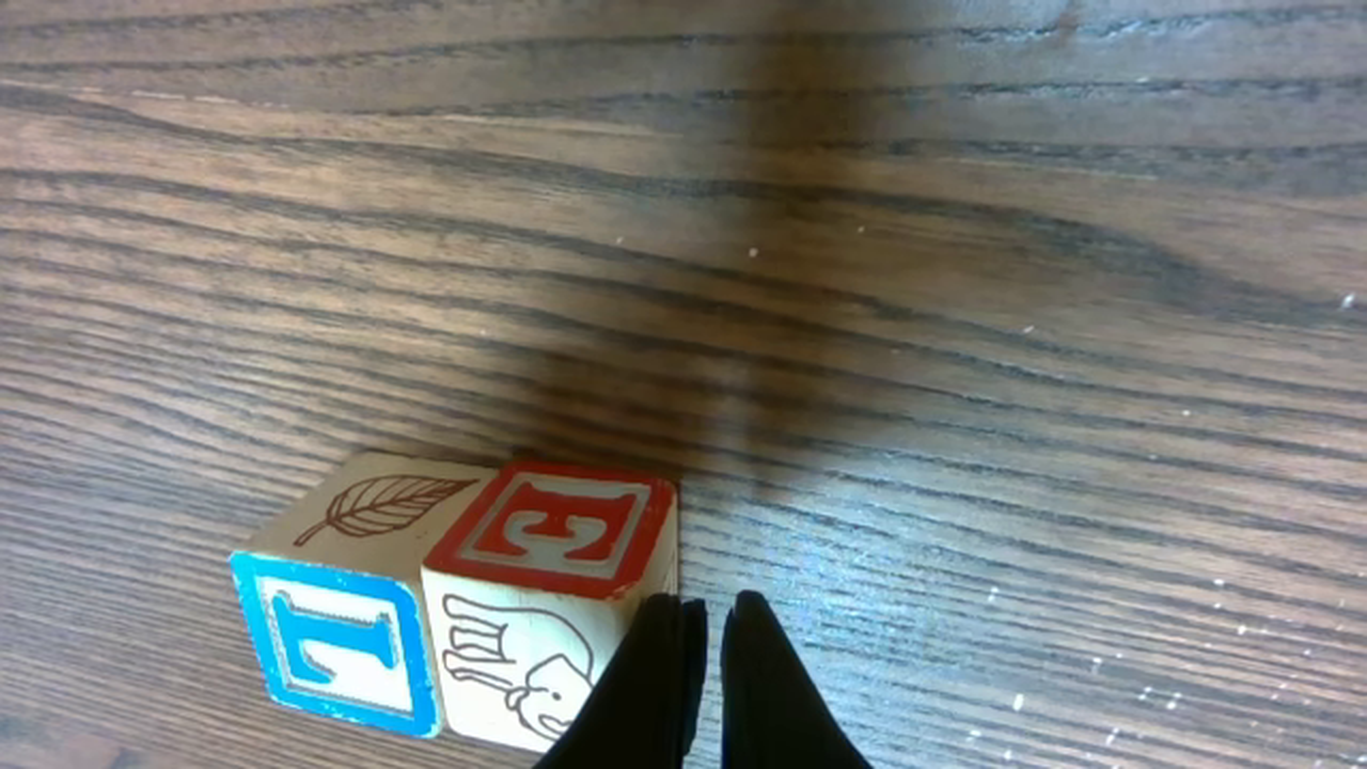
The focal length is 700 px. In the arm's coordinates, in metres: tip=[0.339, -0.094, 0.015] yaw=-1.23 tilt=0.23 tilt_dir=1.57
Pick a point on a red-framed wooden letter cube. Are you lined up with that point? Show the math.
Red-framed wooden letter cube: pixel (560, 532)
Spot straight below the gripper: (708, 542)
Error right in the image ≈ -0.018 m
Error up in the image ≈ 0.010 m
Image right, in the arm's axes = (cos(yaw), sin(yaw)) = (cos(-1.23), sin(-1.23)) = (0.334, -0.942)
Image up, in the arm's axes = (-sin(yaw), cos(yaw)) = (0.942, 0.334)
Move = error right × image right + error up × image up = -0.018 × (0.334, -0.942) + 0.010 × (0.942, 0.334) = (0.003, 0.020) m
Goal = tip + move = (0.339, -0.094) + (0.003, 0.020) = (0.342, -0.074) m
Distance to move = √(0.003² + 0.020²) = 0.02022 m
Lined up (within 0.02 m)? 0.02022 ≥ 0.02, so no
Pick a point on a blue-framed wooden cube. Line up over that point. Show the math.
Blue-framed wooden cube: pixel (342, 654)
Spot straight below the gripper: (708, 542)
Error right in the image ≈ -0.049 m
Error up in the image ≈ -0.008 m
Image right, in the arm's axes = (cos(yaw), sin(yaw)) = (cos(-1.23), sin(-1.23)) = (0.334, -0.942)
Image up, in the arm's axes = (-sin(yaw), cos(yaw)) = (0.942, 0.334)
Move = error right × image right + error up × image up = -0.049 × (0.334, -0.942) + (-0.008) × (0.942, 0.334) = (-0.024, 0.043) m
Goal = tip + move = (0.339, -0.094) + (-0.024, 0.043) = (0.315, -0.051) m
Distance to move = √((-0.024)² + 0.043²) = 0.049 m
Lined up already (within 0.02 m)? 0.049 ≥ 0.02, so no
